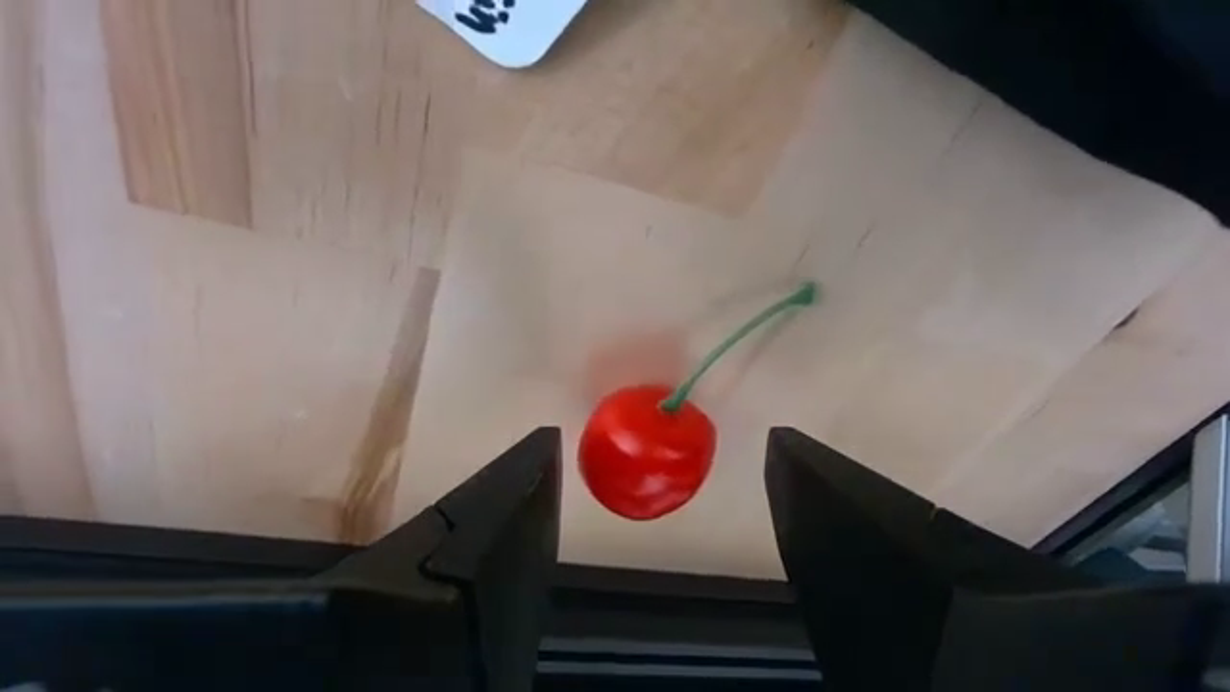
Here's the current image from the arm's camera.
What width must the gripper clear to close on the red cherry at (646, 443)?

2.4 cm

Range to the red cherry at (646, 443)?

11.2 cm

